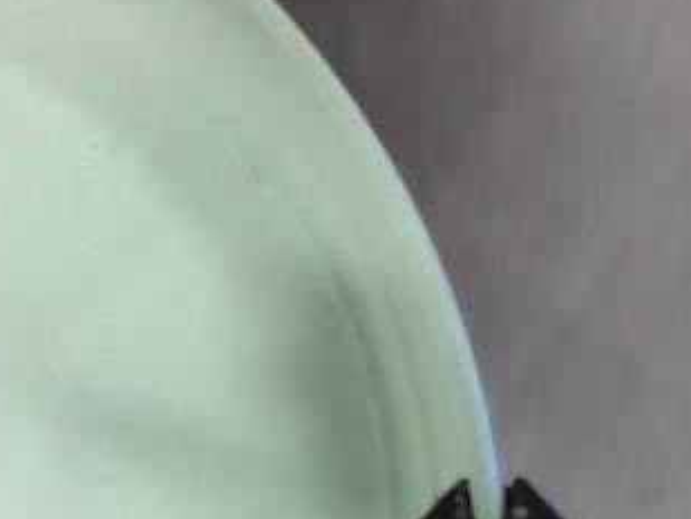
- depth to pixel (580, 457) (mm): 354
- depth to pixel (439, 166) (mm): 387
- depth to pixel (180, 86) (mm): 164
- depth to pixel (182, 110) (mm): 165
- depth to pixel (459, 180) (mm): 383
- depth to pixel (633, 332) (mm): 350
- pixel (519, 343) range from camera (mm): 366
